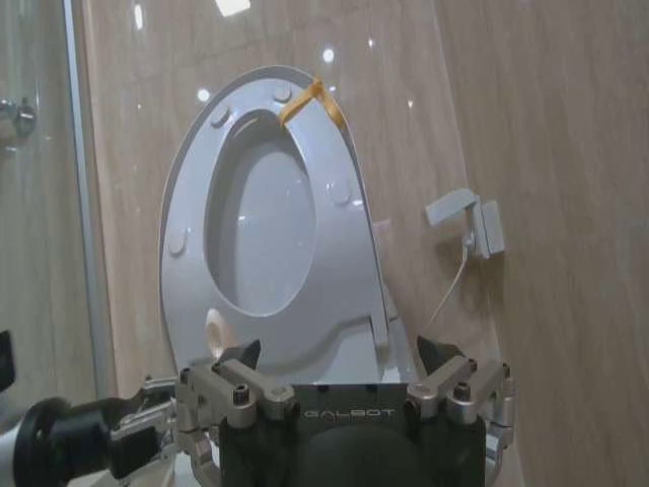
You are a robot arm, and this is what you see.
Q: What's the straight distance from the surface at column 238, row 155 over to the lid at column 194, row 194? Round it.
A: Roughly 4 inches.
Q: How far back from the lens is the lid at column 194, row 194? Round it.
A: Roughly 24 inches.
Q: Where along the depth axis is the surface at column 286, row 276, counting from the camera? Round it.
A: Roughly 23 inches.
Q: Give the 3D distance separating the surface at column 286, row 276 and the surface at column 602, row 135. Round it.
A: Roughly 19 inches.
